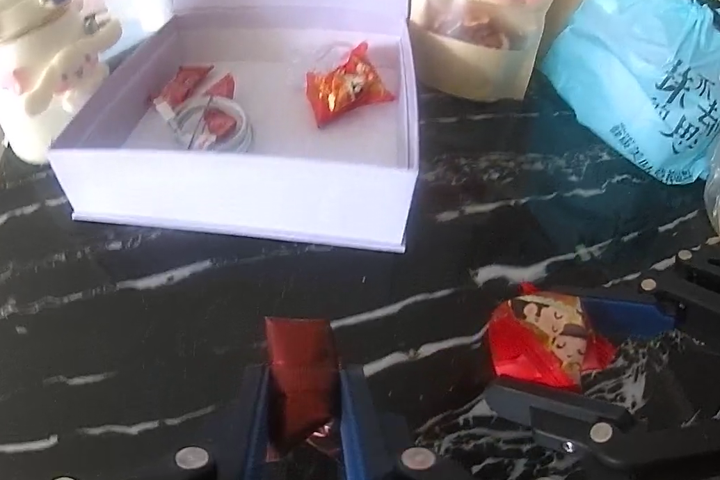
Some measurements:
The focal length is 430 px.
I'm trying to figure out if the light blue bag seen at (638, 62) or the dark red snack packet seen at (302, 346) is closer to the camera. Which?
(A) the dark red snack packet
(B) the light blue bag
A

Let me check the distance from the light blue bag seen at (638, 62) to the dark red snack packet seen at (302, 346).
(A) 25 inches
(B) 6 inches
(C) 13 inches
C

